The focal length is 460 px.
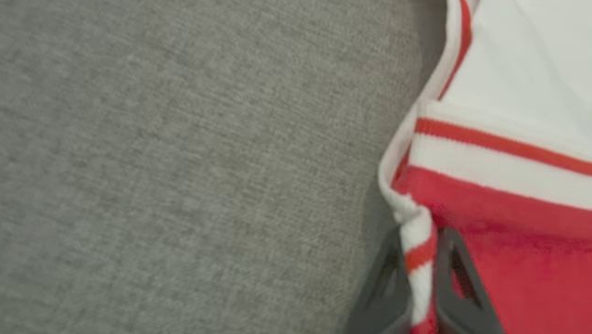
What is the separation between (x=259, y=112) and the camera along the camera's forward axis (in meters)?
0.12

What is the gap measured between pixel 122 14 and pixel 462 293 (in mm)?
104

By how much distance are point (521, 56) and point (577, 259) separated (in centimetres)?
6.2

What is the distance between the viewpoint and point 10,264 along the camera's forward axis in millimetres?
96

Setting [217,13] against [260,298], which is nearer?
[260,298]

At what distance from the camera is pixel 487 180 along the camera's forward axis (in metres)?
0.10

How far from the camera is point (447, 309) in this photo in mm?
75

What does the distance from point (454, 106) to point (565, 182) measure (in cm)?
3.6

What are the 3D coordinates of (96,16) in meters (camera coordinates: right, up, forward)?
(-0.046, 0.035, 0.124)

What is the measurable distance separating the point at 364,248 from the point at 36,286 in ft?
0.21

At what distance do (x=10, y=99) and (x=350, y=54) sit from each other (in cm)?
7.9

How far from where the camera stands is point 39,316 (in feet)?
0.30

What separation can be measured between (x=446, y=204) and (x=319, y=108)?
0.140 feet

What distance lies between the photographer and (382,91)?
5.06 inches

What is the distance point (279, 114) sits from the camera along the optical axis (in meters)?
0.12

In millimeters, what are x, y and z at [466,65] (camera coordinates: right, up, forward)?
(46, 28, 119)

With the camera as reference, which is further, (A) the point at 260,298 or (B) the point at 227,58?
(B) the point at 227,58

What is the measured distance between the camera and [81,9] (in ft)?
0.41

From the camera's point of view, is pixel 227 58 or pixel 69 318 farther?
pixel 227 58

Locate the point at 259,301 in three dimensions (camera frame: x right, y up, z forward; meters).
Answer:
(-0.008, -0.028, 0.098)

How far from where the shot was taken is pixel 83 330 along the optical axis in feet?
0.30
